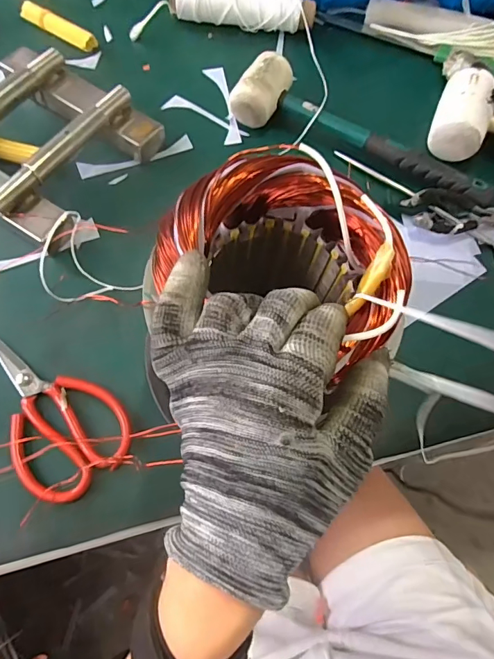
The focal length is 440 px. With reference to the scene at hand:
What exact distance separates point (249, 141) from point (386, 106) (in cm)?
16.4

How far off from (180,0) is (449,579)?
711mm

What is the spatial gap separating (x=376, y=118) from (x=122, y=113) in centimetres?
27.6

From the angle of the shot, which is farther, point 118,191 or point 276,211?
point 118,191

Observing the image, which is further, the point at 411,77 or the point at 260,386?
the point at 411,77

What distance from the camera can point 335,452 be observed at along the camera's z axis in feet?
0.611

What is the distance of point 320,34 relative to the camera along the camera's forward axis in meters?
0.557

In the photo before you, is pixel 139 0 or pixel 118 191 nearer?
pixel 118 191

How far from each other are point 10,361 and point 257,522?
0.279 meters

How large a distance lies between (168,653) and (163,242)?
18.6cm

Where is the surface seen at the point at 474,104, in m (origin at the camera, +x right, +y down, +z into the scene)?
(0.228, -0.226, 0.452)

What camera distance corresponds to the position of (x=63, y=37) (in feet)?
1.685

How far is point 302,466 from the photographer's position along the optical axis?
0.176m

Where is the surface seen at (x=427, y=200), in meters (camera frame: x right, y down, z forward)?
(0.178, -0.128, 0.443)

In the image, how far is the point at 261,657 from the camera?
17.44 inches

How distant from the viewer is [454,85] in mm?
473

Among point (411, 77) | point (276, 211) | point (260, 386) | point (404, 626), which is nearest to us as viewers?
point (260, 386)

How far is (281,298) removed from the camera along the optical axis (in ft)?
0.652

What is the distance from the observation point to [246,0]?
520mm

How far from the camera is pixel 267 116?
1.526 ft

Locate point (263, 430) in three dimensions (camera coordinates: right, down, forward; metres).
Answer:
(0.007, 0.039, 0.173)

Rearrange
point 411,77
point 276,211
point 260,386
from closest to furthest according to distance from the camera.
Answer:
1. point 260,386
2. point 276,211
3. point 411,77

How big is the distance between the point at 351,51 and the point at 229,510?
0.567m
